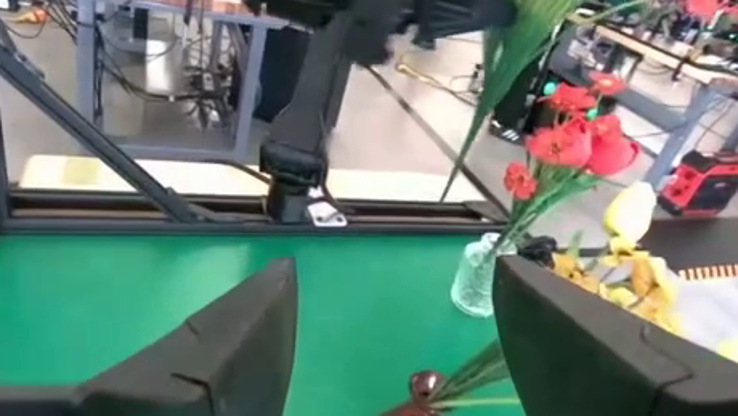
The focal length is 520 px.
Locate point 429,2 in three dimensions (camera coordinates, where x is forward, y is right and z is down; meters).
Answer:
(0.376, 0.043, -0.150)

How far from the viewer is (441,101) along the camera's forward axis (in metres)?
4.054

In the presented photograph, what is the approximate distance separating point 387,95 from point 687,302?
7.603 feet

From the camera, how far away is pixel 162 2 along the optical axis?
1688mm

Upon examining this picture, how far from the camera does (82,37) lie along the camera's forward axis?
5.587ft

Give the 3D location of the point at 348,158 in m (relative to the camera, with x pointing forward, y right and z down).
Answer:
(2.871, -0.116, -0.278)

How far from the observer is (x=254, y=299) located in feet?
0.266

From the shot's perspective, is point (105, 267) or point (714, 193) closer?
point (105, 267)

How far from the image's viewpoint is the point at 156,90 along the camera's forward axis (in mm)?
2508

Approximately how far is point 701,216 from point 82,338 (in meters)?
3.834

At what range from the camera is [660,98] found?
12.103 ft

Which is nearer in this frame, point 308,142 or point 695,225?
point 308,142

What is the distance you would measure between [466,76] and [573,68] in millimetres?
1052

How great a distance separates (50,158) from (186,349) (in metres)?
0.787

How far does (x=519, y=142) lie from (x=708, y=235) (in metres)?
1.302

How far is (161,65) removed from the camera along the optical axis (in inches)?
109.49

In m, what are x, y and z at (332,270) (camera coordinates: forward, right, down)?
(0.702, -0.050, 0.084)

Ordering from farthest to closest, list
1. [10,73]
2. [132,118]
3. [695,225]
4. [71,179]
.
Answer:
[695,225]
[132,118]
[71,179]
[10,73]

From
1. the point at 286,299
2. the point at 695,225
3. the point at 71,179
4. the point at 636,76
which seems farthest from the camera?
the point at 636,76

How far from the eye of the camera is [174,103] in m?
2.520

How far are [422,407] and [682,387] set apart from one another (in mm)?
412

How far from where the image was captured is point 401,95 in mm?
3956

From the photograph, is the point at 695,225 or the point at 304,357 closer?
the point at 304,357
